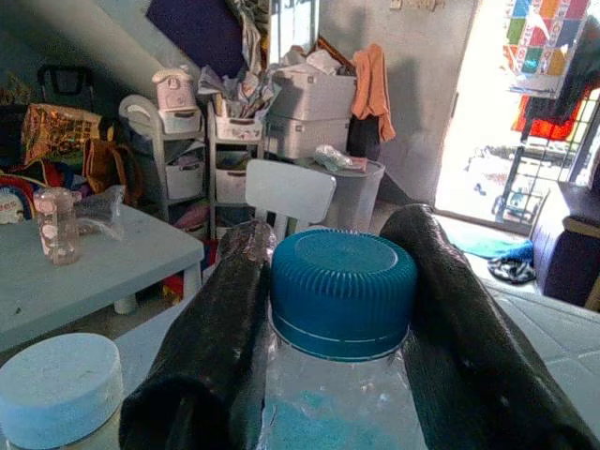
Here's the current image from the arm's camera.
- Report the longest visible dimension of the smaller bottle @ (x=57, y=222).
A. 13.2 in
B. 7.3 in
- B. 7.3 in
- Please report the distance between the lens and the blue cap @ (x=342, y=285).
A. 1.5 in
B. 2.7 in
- B. 2.7 in
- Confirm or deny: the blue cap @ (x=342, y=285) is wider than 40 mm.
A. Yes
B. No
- B. No
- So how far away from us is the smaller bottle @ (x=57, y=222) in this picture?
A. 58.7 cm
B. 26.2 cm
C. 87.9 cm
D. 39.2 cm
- C. 87.9 cm
